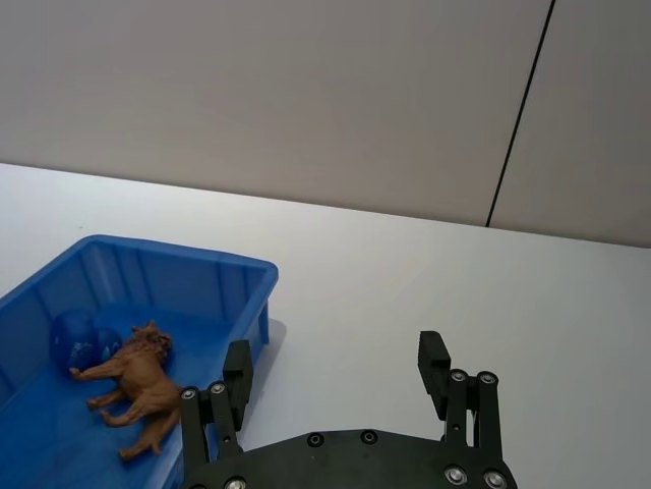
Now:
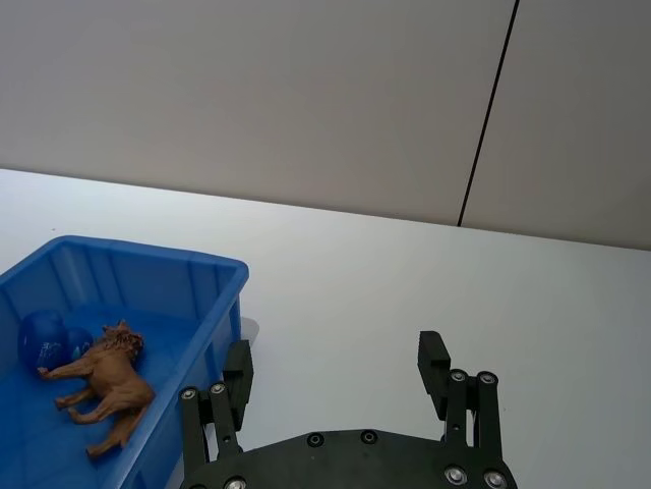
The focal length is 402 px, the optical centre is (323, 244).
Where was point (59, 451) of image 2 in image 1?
[91, 453]
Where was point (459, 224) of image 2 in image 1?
[487, 225]
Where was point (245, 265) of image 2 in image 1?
[275, 266]
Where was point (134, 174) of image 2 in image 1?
[159, 174]
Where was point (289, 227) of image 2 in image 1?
[314, 227]
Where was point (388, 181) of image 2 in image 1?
[415, 181]
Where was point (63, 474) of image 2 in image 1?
[96, 476]
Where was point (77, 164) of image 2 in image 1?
[103, 163]
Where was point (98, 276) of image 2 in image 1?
[126, 276]
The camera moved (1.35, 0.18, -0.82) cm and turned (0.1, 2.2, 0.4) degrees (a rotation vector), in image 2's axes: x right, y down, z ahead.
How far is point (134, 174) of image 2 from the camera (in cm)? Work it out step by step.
In image 1: (159, 174)
Lens distortion: small
Corrected for the turn = (159, 174) rotated by (-0.1, -2.2, -0.4) degrees = (140, 175)
Parallax in x = 140 - 134 = 6 px, too small to triangulate
Estimated depth ≈ 60.4 cm
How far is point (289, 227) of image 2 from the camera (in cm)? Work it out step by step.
In image 1: (314, 227)
Lens distortion: small
Corrected for the turn = (314, 227) rotated by (-0.1, -2.2, -0.4) degrees = (298, 228)
Parallax in x = 298 - 289 = 9 px, too small to triangulate
Estimated depth ≈ 52.2 cm
